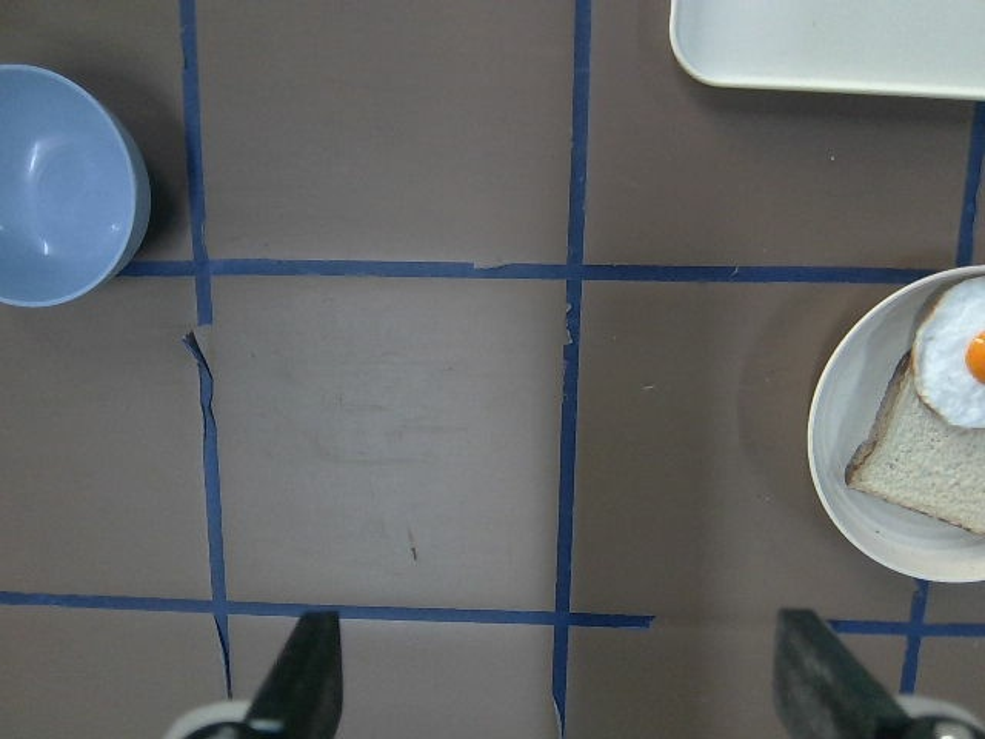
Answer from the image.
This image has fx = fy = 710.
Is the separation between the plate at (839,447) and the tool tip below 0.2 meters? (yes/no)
no
